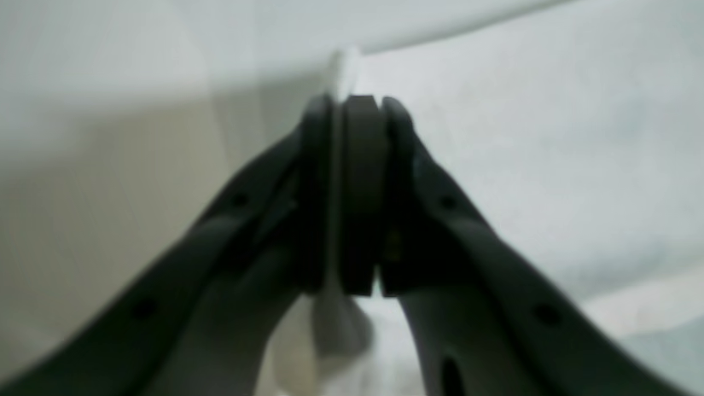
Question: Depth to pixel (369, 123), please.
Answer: Approximately 10.0 centimetres.

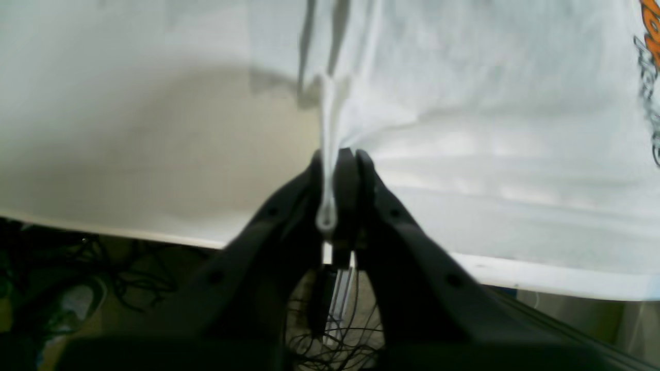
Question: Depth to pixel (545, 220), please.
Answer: Approximately 18.7 centimetres.

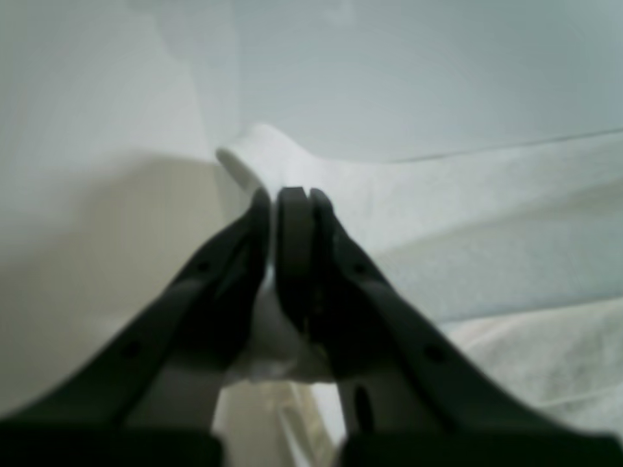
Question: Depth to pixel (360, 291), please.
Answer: Approximately 7.9 centimetres.

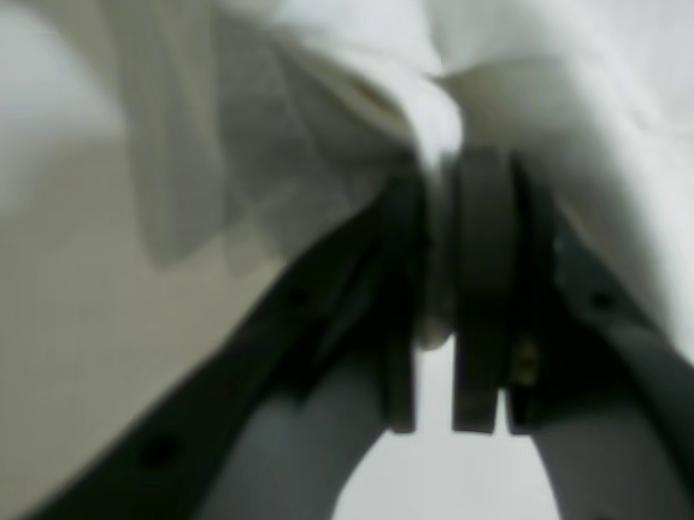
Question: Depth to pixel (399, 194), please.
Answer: Approximately 10.2 centimetres.

